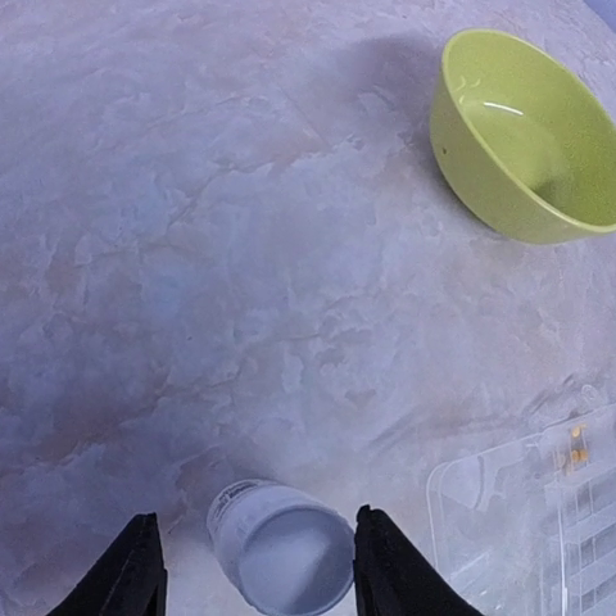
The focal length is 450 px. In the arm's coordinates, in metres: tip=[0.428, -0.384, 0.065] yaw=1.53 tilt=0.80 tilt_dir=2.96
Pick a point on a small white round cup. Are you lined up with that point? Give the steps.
Small white round cup: pixel (284, 548)
Spot straight below the gripper: (258, 533)
Offset right in the picture ~ 0.005 m
Offset up in the picture ~ -0.003 m
Picture right, in the arm's axes = (cos(yaw), sin(yaw)) = (cos(1.53), sin(1.53)) = (0.041, 0.999)
Picture up, in the arm's axes = (-sin(yaw), cos(yaw)) = (-0.999, 0.041)
Move = offset right * picture right + offset up * picture up = 0.005 * (0.041, 0.999) + (-0.003) * (-0.999, 0.041) = (0.003, 0.005) m
New position = tip + move = (0.428, -0.384) + (0.003, 0.005) = (0.431, -0.379) m
Length of the move = sqrt(0.003**2 + 0.005**2) = 0.006 m
Lined up (within 0.02 m)? 0.006 < 0.02, so yes
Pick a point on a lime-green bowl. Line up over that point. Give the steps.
Lime-green bowl: pixel (529, 150)
Spot straight below the gripper: (258, 533)
Offset right in the picture ~ 0.155 m
Offset up in the picture ~ 0.158 m
Picture right, in the arm's axes = (cos(yaw), sin(yaw)) = (cos(1.53), sin(1.53)) = (0.041, 0.999)
Picture up, in the arm's axes = (-sin(yaw), cos(yaw)) = (-0.999, 0.041)
Move = offset right * picture right + offset up * picture up = 0.155 * (0.041, 0.999) + 0.158 * (-0.999, 0.041) = (-0.151, 0.161) m
New position = tip + move = (0.428, -0.384) + (-0.151, 0.161) = (0.277, -0.223) m
Length of the move = sqrt((-0.151)**2 + 0.161**2) = 0.221 m
Already lined up (within 0.02 m)? 0.221 >= 0.02, so no
